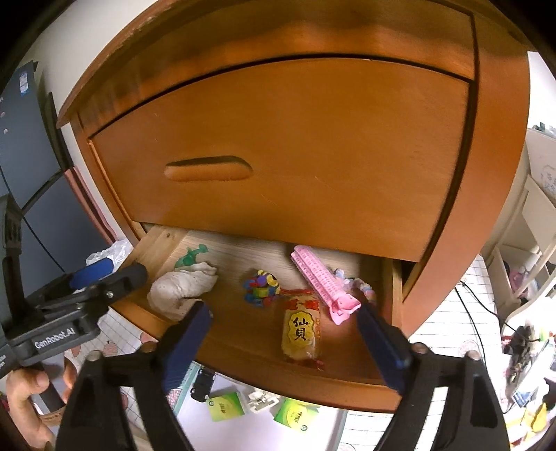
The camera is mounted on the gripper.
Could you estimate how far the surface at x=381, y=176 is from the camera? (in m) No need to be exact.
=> 0.12
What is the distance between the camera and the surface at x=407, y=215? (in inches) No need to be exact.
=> 5
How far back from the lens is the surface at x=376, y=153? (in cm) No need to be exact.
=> 11
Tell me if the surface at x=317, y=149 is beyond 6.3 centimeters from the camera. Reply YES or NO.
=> YES
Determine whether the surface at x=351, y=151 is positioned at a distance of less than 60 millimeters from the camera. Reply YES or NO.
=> NO
